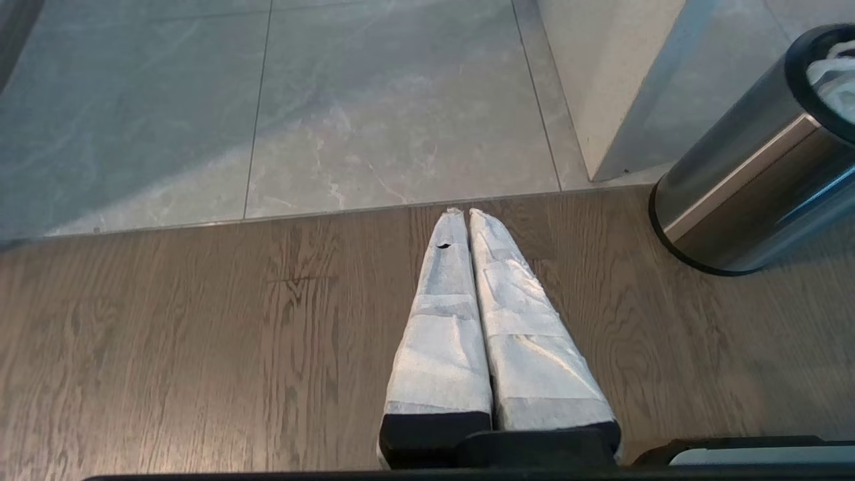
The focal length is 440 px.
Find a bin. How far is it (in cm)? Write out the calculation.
Location: (755, 194)
Opposite edges: (731, 107), (840, 213)
Apparent size = √((840 - 731)² + (213 - 107)²) = 152 px
Physical size ≈ 19.7 cm
Distance = focal length · physical size / apparent size = 440 · 19.7 / 152 = 57.0 cm
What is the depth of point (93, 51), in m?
1.040
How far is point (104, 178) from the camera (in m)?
0.875
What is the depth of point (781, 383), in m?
0.671
